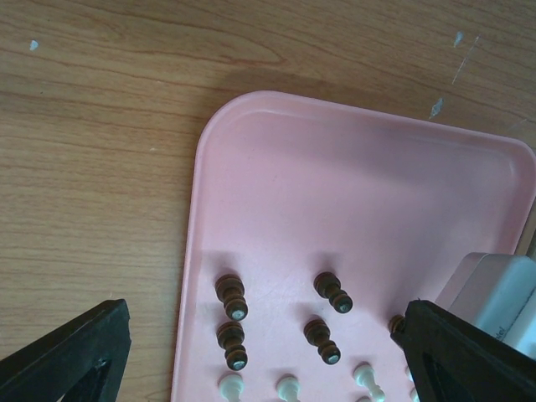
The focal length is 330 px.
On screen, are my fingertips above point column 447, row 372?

yes

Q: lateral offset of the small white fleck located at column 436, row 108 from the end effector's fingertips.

10.0 centimetres to the right

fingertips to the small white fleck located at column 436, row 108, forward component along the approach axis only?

about 12.7 centimetres

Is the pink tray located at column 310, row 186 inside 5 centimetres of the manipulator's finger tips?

no

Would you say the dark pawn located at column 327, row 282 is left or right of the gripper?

right

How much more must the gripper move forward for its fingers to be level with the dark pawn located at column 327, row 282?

about 8.5 centimetres

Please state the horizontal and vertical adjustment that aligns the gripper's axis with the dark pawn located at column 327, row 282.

3.6 centimetres to the right; 5.4 centimetres down

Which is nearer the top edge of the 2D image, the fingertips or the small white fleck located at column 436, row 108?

the small white fleck located at column 436, row 108

